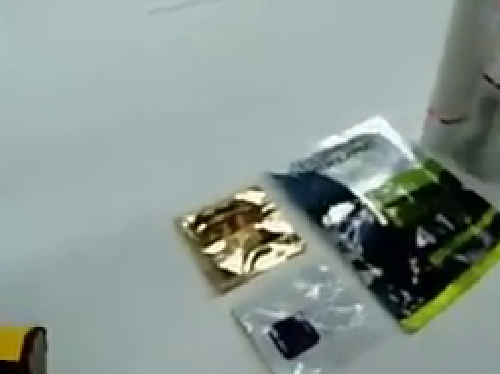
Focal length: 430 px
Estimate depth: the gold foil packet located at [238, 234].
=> ~26.9 cm
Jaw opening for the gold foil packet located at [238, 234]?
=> ~6.2 cm
